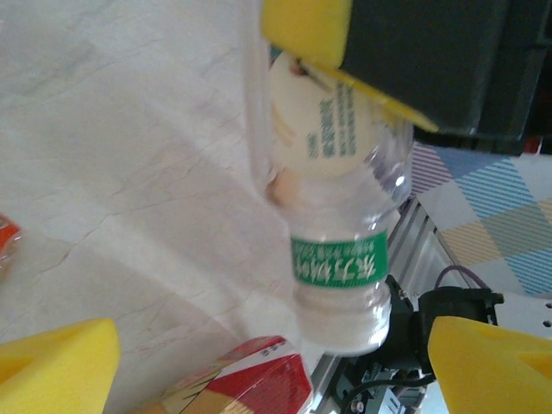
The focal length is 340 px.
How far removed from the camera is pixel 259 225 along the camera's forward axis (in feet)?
1.238

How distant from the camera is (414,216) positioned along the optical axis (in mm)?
612

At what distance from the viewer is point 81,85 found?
11.94 inches

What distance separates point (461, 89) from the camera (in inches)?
2.97

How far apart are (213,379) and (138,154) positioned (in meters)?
0.205

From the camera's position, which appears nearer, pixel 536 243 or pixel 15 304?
pixel 15 304

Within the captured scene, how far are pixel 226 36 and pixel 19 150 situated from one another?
305 mm

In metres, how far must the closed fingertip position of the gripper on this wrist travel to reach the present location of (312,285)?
0.039

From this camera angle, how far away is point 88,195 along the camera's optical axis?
27.5 cm

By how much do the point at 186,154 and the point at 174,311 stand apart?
156 millimetres

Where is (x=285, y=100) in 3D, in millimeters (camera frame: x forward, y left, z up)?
(113, -5, 36)

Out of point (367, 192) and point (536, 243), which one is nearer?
point (367, 192)

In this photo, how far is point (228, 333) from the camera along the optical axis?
12.23 inches

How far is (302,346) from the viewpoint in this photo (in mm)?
357

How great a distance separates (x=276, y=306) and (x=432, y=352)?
272mm

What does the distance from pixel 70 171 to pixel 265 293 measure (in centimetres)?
21.2

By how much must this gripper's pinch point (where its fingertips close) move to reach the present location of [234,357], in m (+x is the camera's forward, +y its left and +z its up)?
(0.173, 0.030, -0.082)

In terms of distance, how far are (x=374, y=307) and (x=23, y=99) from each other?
0.304 m

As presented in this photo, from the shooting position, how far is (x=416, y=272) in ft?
1.796

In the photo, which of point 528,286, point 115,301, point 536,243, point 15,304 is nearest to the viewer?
point 15,304

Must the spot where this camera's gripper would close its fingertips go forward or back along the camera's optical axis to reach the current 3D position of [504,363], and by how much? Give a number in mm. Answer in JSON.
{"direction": "back", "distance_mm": 28}

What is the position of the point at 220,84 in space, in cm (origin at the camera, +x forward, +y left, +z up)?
(41.6, 6.2, 15.3)

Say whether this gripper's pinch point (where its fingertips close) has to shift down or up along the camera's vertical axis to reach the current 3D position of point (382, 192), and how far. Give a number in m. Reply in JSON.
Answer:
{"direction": "up", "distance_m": 0.040}

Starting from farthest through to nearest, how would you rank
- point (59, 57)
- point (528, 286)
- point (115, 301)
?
point (528, 286), point (59, 57), point (115, 301)

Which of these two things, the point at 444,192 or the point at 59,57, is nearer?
the point at 59,57

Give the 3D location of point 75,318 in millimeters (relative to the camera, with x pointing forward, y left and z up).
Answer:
(241, 140, -79)

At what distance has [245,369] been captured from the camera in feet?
0.805
